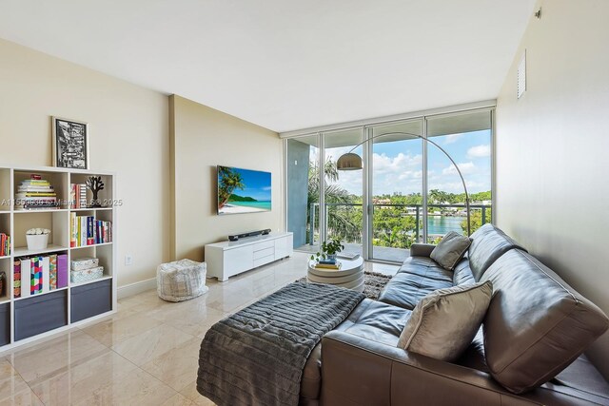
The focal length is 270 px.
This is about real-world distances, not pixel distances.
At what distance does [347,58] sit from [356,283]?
7.56ft

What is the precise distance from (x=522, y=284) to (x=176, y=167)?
374 centimetres

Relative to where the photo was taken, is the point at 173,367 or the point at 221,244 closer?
the point at 173,367

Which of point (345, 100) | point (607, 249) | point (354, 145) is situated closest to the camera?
point (607, 249)

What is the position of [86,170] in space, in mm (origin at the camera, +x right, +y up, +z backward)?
(-2034, 301, -2535)

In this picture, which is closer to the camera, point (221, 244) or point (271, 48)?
point (271, 48)

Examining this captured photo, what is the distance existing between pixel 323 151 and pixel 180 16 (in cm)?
364

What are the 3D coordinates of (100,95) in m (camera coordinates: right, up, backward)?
(-2.23, 1.17, -2.97)

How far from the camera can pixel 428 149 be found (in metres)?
4.49

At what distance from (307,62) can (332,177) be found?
286cm

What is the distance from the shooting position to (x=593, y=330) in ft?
2.57

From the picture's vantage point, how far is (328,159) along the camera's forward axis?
5.46 meters

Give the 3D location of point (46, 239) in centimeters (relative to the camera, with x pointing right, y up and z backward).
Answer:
(-227, -32, -239)

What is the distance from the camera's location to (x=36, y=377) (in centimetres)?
179

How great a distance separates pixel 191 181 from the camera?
3863 mm

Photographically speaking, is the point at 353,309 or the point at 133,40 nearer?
the point at 353,309

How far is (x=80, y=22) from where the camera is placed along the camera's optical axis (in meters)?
2.13

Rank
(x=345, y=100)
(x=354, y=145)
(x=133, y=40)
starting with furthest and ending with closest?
(x=354, y=145), (x=345, y=100), (x=133, y=40)

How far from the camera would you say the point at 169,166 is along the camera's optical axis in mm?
3672

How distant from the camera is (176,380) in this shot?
70.0 inches

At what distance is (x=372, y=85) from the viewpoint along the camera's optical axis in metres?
3.35

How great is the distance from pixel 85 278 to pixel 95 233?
43 cm

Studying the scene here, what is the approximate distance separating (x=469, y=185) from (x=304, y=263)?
294 centimetres
